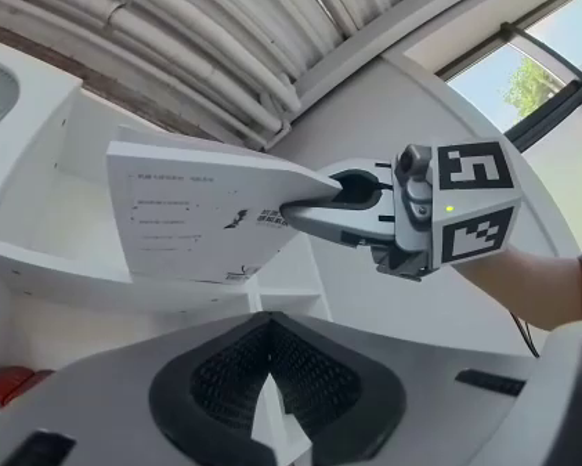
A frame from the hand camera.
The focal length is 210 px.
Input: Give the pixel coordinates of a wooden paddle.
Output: I don't see the wooden paddle anywhere in the frame.
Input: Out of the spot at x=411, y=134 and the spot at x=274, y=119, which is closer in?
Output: It's the spot at x=411, y=134.
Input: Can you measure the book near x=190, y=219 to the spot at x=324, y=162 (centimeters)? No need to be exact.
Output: Looks like 104 cm.
